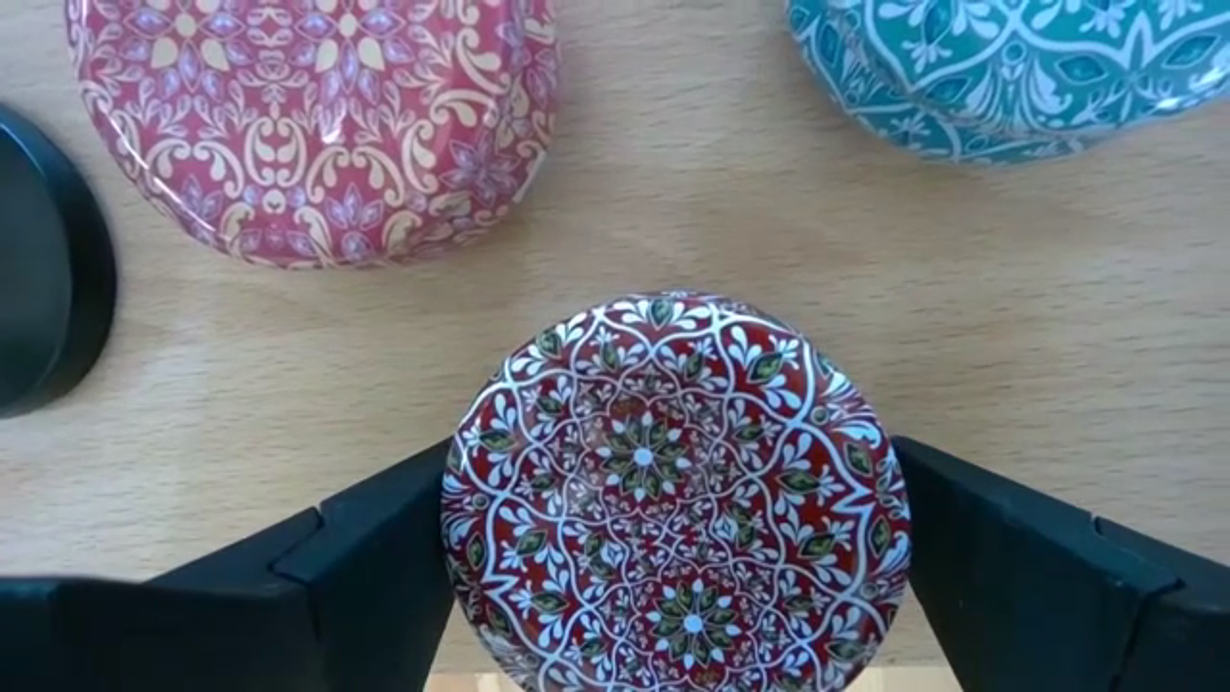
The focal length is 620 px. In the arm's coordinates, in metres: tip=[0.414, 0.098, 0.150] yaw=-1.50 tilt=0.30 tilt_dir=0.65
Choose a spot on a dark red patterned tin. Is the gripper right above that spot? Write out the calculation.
Dark red patterned tin: at (671, 489)
Going straight down, the gripper lands at: (678, 460)
Gap right in the picture ≈ 0.001 m
Gap up in the picture ≈ 0.004 m
Picture right, in the arm's axes = (cos(yaw), sin(yaw)) = (cos(-1.50), sin(-1.50)) = (0.071, -0.997)
Picture up, in the arm's axes = (-sin(yaw), cos(yaw)) = (0.997, 0.071)
Move = gap right × picture right + gap up × picture up = 0.001 × (0.071, -0.997) + 0.004 × (0.997, 0.071) = (0.004, -0.001) m
New position = tip + move = (0.414, 0.098) + (0.004, -0.001) = (0.418, 0.097) m
Distance to move = √(0.004² + (-0.001)²) = 0.004 m
Lined up (within 0.02 m)? 0.004 < 0.02, so yes
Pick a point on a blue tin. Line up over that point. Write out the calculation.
Blue tin: at (1000, 70)
Going straight down, the gripper lands at: (678, 460)
Gap right in the picture ≈ 0.037 m
Gap up in the picture ≈ 0.054 m
Picture right, in the arm's axes = (cos(yaw), sin(yaw)) = (cos(-1.50), sin(-1.50)) = (0.071, -0.997)
Picture up, in the arm's axes = (-sin(yaw), cos(yaw)) = (0.997, 0.071)
Move = gap right × picture right + gap up × picture up = 0.037 × (0.071, -0.997) + 0.054 × (0.997, 0.071) = (0.056, -0.033) m
New position = tip + move = (0.414, 0.098) + (0.056, -0.033) = (0.470, 0.065) m
Distance to move = √(0.056² + (-0.033)²) = 0.065 m
Lined up before the move (within 0.02 m)? 0.065 ≥ 0.02, so no
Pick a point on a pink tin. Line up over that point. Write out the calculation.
Pink tin: at (316, 116)
Going straight down, the gripper lands at: (678, 460)
Gap right in the picture ≈ -0.044 m
Gap up in the picture ≈ 0.052 m
Picture right, in the arm's axes = (cos(yaw), sin(yaw)) = (cos(-1.50), sin(-1.50)) = (0.071, -0.997)
Picture up, in the arm's axes = (-sin(yaw), cos(yaw)) = (0.997, 0.071)
Move = gap right × picture right + gap up × picture up = -0.044 × (0.071, -0.997) + 0.052 × (0.997, 0.071) = (0.049, 0.048) m
New position = tip + move = (0.414, 0.098) + (0.049, 0.048) = (0.463, 0.146) m
Distance to move = √(0.049² + 0.048²) = 0.069 m
Lined up before the move (within 0.02 m)? 0.069 ≥ 0.02, so no
